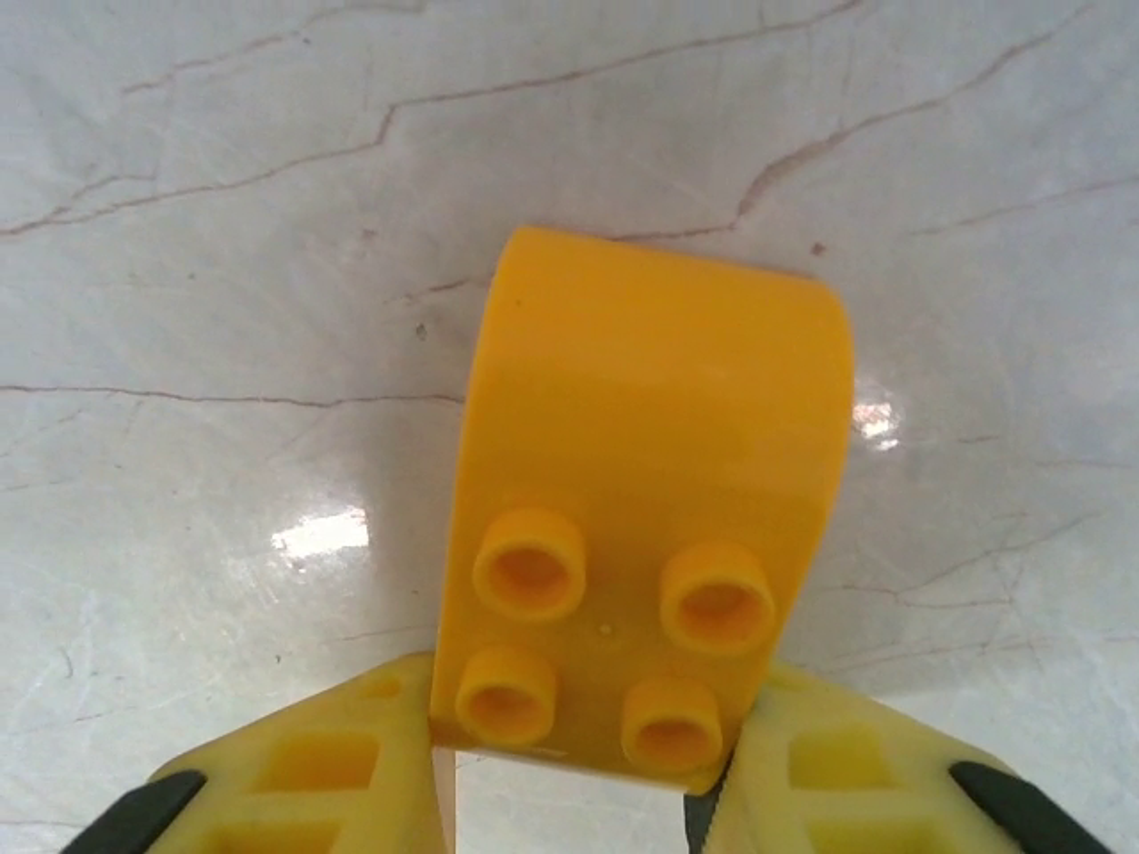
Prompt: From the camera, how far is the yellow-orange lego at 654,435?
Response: It's about 5.7 cm away.

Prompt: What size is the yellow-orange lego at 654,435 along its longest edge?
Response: I'd put the yellow-orange lego at 654,435 at 5.4 cm.

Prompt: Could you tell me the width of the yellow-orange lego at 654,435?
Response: It measures about 3.1 cm.

